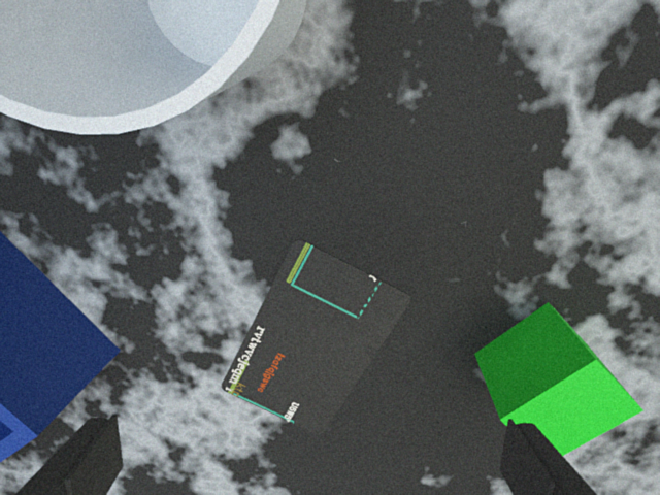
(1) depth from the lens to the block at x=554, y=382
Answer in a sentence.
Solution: The z-distance from the camera to the block at x=554, y=382 is 13.8 centimeters.
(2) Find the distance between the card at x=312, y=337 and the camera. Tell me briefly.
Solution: The scene depth at the card at x=312, y=337 is 18.4 centimeters.
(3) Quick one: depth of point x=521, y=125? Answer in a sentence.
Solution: The estimated depth of point x=521, y=125 from the camera is 14.7 centimeters.
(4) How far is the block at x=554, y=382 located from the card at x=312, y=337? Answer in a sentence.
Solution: A string stretched from the block at x=554, y=382 to the card at x=312, y=337 would measure 9.3 centimeters.
